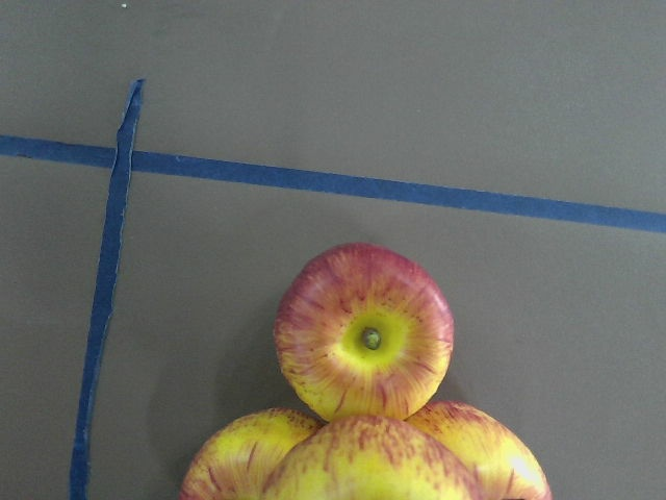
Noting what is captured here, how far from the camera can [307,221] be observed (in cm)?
23.3

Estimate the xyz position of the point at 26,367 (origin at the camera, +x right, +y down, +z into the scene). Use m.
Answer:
(-0.144, 0.054, 0.227)

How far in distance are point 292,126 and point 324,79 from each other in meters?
0.028

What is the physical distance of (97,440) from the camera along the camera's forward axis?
22.6 centimetres

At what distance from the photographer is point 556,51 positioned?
24.3 centimetres

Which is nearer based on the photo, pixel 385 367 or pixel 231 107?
pixel 385 367

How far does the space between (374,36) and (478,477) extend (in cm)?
20.2

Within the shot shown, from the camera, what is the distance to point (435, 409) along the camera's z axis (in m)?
0.197

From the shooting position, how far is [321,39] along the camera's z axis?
23.8 centimetres

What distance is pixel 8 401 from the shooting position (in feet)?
0.740

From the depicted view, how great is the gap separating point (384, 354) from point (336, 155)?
0.341 ft

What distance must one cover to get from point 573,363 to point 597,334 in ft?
0.060

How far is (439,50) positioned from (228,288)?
0.513ft

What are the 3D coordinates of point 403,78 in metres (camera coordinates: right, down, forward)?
(0.035, -0.086, 0.239)

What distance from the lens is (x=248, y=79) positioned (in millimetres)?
236

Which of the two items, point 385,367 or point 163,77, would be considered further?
point 163,77

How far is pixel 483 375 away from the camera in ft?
0.764

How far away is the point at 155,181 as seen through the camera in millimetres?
233

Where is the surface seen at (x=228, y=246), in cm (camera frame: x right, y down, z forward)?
(-5.0, -0.3, 23.2)

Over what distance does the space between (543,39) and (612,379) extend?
172 mm

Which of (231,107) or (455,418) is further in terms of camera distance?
(231,107)
